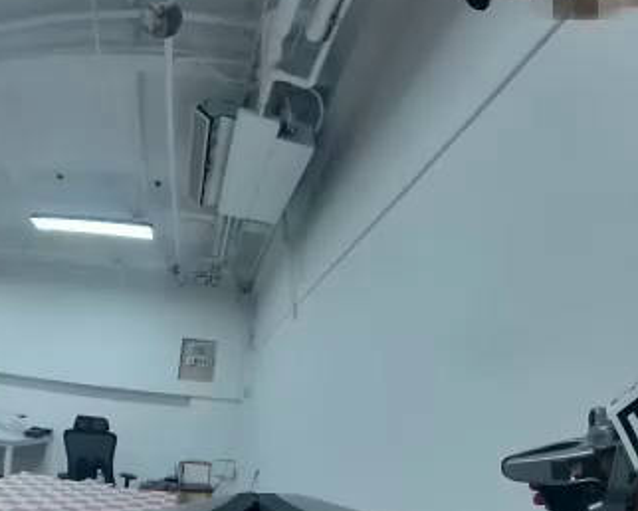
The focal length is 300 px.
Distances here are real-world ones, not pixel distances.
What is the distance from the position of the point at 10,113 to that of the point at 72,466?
121.50 inches

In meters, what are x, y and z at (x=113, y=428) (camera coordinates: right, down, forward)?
(-2.351, 1.907, 2.519)

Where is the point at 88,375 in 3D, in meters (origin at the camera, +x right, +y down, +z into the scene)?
(-2.705, 1.277, 2.658)

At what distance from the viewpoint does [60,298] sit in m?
2.937

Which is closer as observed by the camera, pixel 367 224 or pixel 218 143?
pixel 367 224

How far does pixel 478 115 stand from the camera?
38.90 inches

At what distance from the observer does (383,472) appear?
3.058 ft

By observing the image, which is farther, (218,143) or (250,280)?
(250,280)

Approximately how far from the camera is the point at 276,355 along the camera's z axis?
8.458 feet

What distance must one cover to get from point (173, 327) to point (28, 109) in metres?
2.794

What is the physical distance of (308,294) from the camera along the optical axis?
2.180 metres

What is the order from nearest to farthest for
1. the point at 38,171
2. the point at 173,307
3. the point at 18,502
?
the point at 18,502 → the point at 38,171 → the point at 173,307

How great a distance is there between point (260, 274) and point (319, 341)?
204.7 centimetres

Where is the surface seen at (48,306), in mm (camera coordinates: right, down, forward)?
(-3364, 415, 2824)

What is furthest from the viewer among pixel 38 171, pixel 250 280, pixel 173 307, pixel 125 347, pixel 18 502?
pixel 250 280

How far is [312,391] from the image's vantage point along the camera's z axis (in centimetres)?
171.8

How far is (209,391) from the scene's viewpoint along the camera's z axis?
10.510 ft

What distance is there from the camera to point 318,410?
1557 millimetres

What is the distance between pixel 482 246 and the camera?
2.900ft

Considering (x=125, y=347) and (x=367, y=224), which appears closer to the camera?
(x=367, y=224)

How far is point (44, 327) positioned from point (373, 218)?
3.882 m

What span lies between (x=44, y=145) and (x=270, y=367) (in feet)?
9.782

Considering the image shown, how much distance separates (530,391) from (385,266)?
31.31 inches
